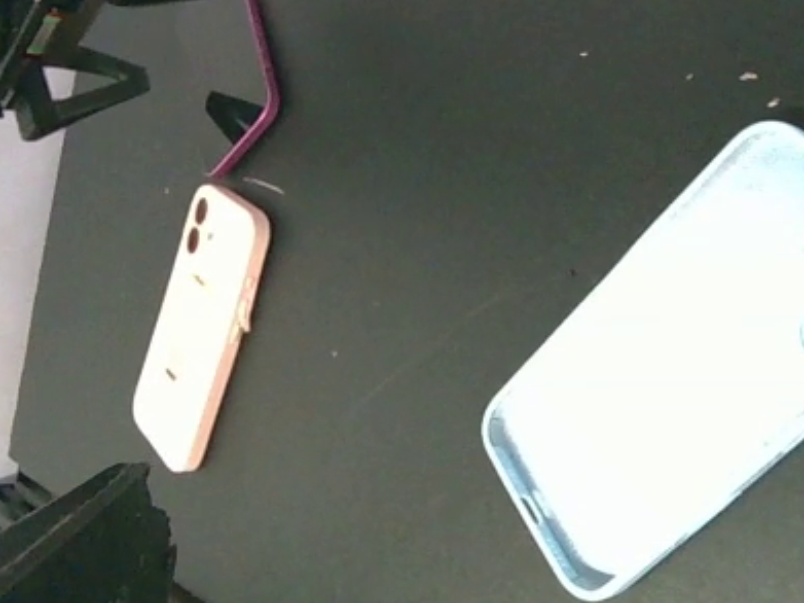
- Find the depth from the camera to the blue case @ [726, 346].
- 24.2 centimeters
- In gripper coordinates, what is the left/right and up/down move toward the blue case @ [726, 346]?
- 7.2 centimeters to the right, 6.8 centimeters down
